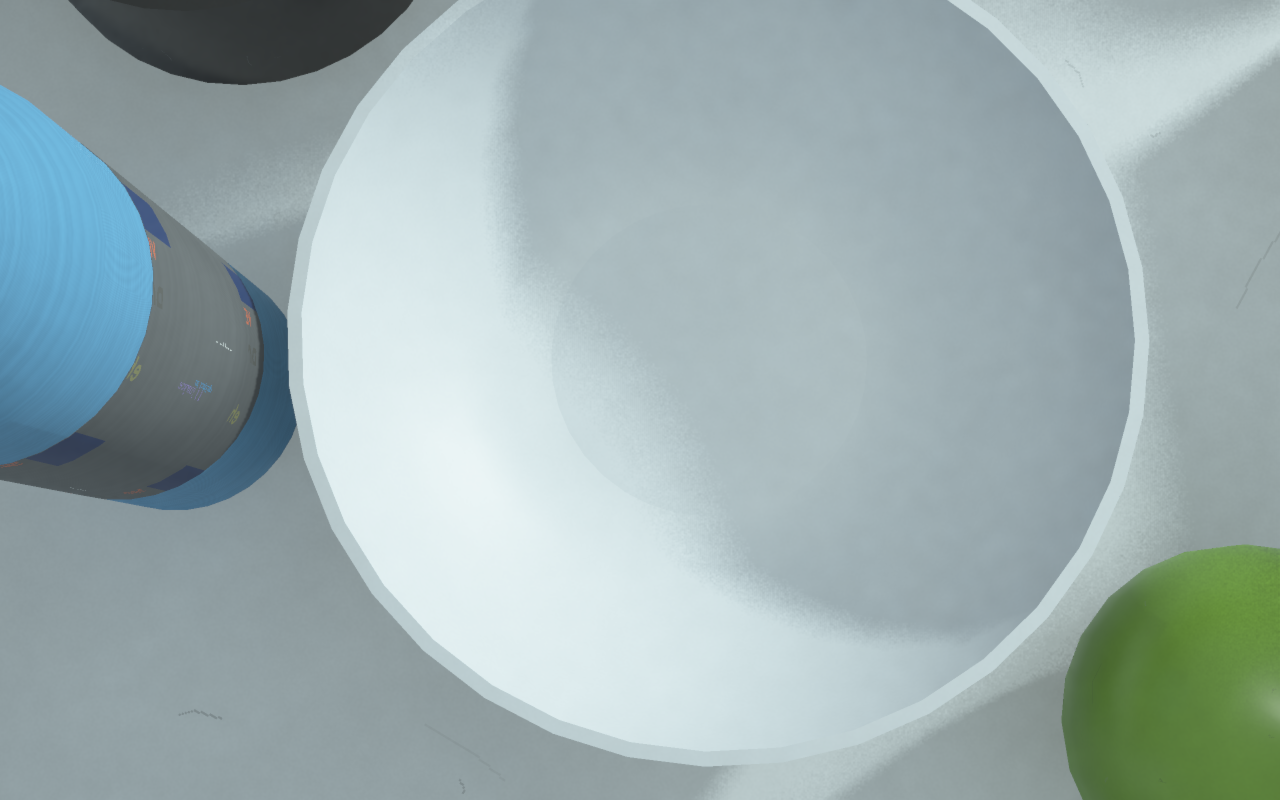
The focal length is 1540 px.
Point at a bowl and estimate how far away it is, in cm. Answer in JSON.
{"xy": [718, 361], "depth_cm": 36.6}
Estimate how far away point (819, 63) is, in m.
0.358
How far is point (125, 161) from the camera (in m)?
0.377
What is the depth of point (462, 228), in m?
0.359
